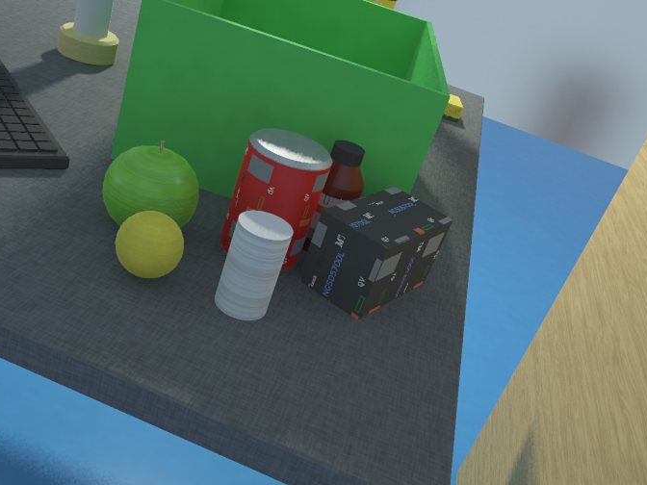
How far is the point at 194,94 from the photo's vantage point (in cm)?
70.6

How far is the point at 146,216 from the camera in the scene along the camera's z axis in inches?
21.90

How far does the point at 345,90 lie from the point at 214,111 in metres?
0.129

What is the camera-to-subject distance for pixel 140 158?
1.957ft

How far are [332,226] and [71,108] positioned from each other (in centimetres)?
38.5

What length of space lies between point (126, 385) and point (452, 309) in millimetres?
337

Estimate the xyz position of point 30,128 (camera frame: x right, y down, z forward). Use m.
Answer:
(-0.288, -0.112, 0.705)

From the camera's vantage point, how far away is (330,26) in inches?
41.35

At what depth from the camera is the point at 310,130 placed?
2.337 feet

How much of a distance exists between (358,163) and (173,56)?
204 mm

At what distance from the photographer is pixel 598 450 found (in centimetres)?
113.0

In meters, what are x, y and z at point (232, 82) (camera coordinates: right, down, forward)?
(-0.087, -0.154, 0.698)

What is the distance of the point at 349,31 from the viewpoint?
1051 millimetres

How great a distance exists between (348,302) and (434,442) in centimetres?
15.0

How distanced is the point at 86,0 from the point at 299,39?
303 millimetres

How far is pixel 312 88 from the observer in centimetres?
69.4

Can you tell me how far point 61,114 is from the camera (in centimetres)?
79.9

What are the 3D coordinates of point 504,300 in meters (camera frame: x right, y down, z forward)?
(0.703, 0.226, 2.889)
